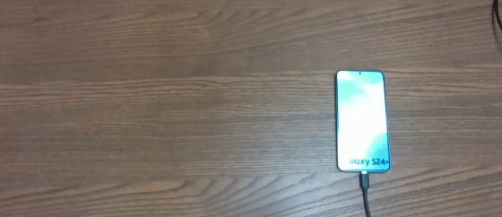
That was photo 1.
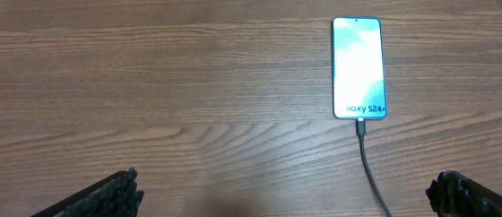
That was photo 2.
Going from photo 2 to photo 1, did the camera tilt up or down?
up
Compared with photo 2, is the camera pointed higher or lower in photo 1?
higher
